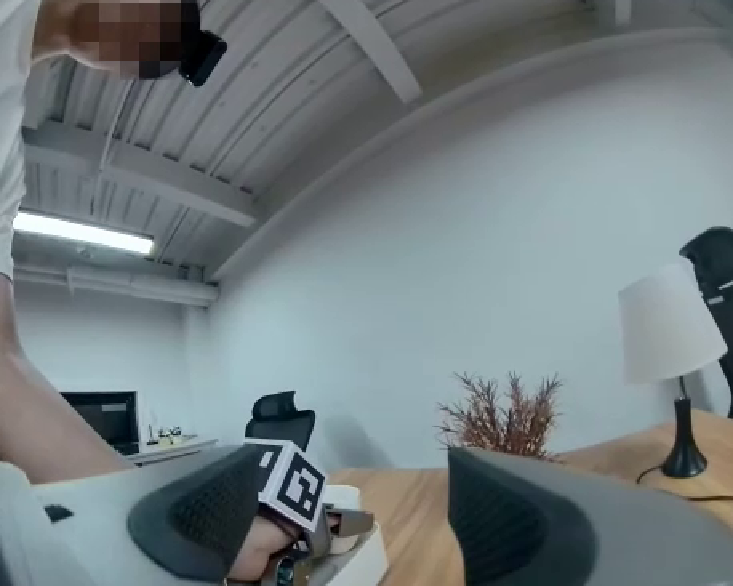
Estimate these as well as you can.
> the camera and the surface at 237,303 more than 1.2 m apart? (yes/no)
yes
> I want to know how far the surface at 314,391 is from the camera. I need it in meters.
approximately 1.54 m
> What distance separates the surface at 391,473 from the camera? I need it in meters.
approximately 0.64 m
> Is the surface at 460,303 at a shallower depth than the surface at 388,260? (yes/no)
yes
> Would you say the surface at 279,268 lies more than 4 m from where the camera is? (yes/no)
no
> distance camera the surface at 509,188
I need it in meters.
approximately 1.10 m
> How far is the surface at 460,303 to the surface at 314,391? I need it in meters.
approximately 1.10 m
